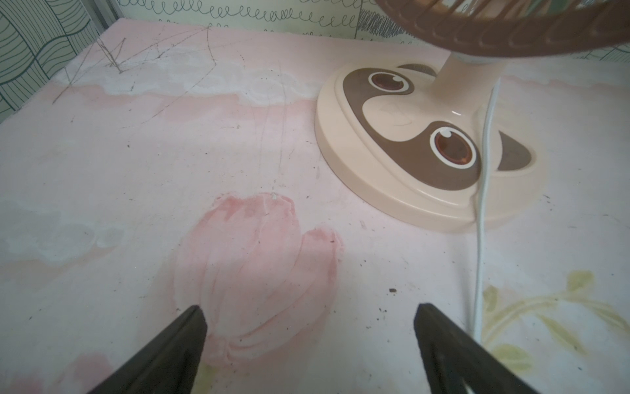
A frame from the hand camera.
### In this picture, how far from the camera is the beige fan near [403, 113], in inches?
Approximately 7.9in.

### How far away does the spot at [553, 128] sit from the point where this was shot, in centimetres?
Close to 25.7cm.

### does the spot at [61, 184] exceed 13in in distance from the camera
nope

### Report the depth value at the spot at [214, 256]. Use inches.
Close to 6.0in.

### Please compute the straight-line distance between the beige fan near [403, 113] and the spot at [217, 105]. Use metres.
Just about 0.188m.

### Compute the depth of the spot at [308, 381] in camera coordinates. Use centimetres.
Roughly 11.9cm.

